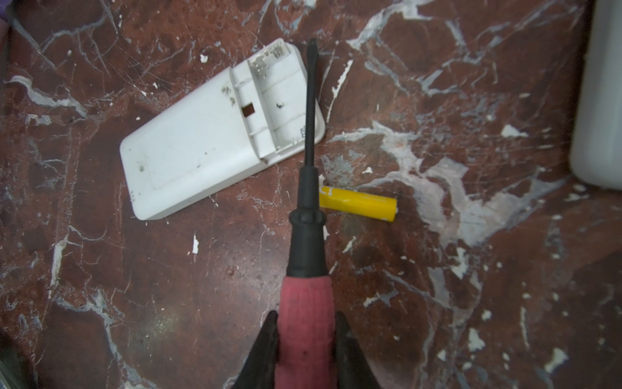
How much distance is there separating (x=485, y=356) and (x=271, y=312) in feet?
0.315

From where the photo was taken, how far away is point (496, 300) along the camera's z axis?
0.314ft

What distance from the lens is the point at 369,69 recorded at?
113 millimetres

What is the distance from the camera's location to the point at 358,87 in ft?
0.375

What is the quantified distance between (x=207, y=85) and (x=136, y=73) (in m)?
0.083

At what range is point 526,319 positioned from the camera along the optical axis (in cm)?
9.2

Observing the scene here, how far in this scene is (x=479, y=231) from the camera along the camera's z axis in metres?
0.098

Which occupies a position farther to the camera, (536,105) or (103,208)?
(103,208)

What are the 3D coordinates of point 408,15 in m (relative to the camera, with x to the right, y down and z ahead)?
(0.052, -0.084, 0.108)

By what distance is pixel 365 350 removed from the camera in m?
0.111

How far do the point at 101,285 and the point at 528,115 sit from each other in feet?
0.906

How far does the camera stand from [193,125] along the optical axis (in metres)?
0.122

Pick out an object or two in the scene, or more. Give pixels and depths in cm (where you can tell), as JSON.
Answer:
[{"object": "white remote control", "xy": [208, 135], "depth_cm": 11.9}, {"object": "screwdriver", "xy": [308, 236]}]

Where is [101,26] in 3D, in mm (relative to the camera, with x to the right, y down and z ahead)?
(-157, -125, 171)

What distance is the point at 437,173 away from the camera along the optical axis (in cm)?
10.3

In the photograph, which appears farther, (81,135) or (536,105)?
(81,135)

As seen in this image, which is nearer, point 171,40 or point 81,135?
point 171,40

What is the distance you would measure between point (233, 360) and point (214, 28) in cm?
19.5
